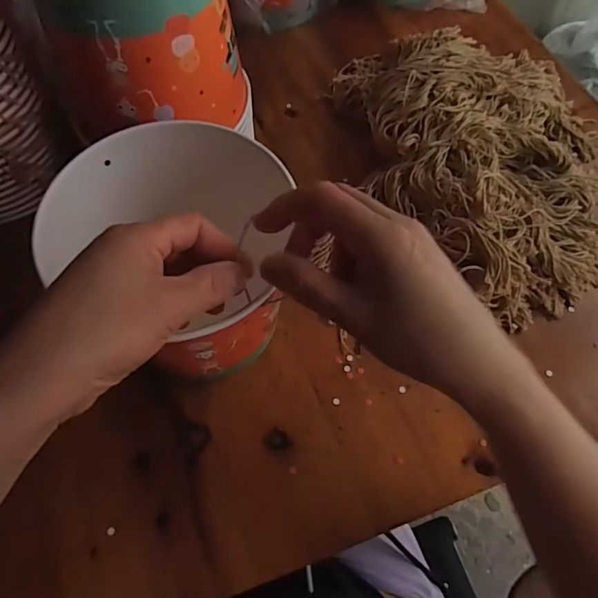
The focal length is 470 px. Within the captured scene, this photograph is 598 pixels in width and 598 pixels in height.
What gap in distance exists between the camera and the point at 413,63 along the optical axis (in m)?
0.456

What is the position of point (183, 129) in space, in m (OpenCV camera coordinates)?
(-0.087, -0.127, 0.354)

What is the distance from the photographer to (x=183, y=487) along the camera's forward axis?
1.156 feet

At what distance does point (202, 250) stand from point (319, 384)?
0.177 metres

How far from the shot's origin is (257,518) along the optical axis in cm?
34.2

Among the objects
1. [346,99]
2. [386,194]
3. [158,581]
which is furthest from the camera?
[346,99]

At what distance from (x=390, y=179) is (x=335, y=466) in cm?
25.2

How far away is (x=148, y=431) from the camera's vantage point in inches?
14.51

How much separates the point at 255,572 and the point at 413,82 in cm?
43.5

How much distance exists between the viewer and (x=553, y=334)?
1.343 ft

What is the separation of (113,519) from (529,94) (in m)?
0.538

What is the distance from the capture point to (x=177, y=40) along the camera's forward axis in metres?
0.328

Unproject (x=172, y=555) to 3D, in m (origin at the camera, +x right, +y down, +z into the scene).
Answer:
(-0.088, 0.180, 0.332)

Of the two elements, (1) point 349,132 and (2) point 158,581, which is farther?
(1) point 349,132

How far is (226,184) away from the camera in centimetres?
38.6

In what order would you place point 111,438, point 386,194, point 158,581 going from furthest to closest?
point 386,194, point 111,438, point 158,581

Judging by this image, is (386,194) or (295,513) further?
(386,194)

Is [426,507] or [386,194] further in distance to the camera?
[386,194]

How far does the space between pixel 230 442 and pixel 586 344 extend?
311 millimetres

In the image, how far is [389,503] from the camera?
13.70 inches

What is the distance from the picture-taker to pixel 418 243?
22.3 cm

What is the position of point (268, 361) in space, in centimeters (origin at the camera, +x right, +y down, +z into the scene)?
(-2.5, 5.2, 39.5)

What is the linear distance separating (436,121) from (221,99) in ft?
0.628
